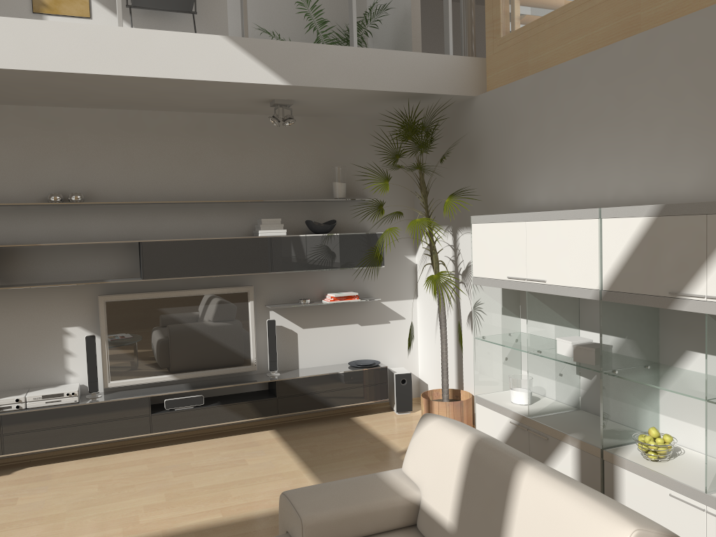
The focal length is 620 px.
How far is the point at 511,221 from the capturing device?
12.7 feet

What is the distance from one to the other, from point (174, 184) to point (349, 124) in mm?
1649

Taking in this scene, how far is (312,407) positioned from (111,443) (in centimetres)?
164

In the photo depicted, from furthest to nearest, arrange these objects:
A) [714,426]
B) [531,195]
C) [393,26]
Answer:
1. [393,26]
2. [531,195]
3. [714,426]

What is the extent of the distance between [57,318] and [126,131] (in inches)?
61.4

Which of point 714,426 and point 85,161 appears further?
point 85,161

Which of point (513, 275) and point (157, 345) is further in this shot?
point (157, 345)

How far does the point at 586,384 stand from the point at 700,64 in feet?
6.38

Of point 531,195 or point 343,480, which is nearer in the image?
point 343,480

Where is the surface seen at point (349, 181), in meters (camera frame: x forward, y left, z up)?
(5.66, 0.08, 0.80)

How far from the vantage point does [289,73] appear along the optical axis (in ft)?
14.1

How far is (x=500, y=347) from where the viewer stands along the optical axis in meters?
4.42

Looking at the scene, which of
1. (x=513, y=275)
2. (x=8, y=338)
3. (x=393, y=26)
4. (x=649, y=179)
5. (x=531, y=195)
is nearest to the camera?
(x=649, y=179)

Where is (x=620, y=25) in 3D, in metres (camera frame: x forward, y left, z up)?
(3.61, -1.53, 1.41)

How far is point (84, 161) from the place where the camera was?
483cm

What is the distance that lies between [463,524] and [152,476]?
2.83 meters

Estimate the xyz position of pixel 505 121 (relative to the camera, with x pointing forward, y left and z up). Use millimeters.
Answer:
(4522, -1073, 1073)

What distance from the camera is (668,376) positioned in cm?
307

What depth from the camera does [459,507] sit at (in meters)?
2.32

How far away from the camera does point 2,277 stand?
4656 millimetres

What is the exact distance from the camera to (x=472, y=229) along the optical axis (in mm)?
4275

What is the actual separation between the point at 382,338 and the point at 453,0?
6.80 m

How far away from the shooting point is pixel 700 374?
309 centimetres
